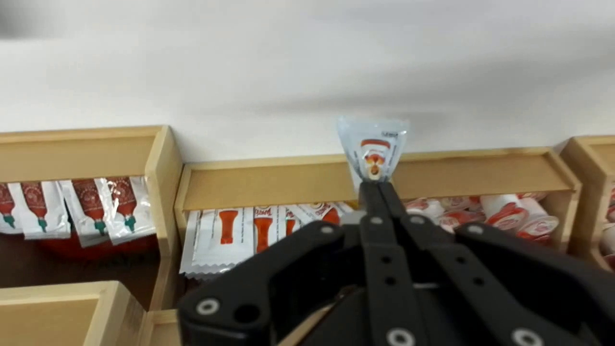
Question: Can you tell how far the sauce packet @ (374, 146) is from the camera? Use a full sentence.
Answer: Looking through the camera, the sauce packet @ (374, 146) is about 173mm away.

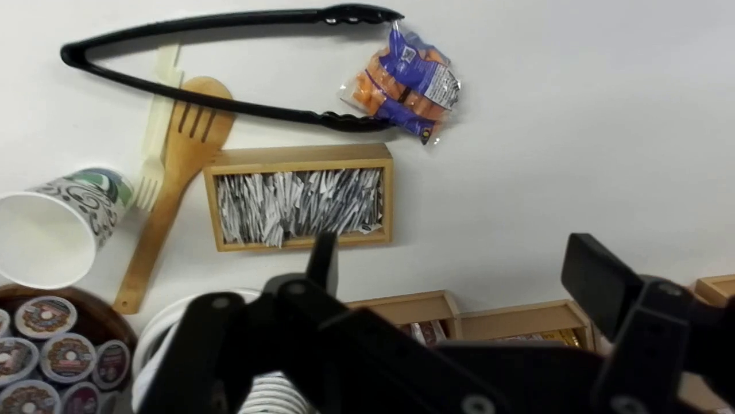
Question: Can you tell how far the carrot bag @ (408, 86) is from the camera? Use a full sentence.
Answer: Looking through the camera, the carrot bag @ (408, 86) is about 410mm away.

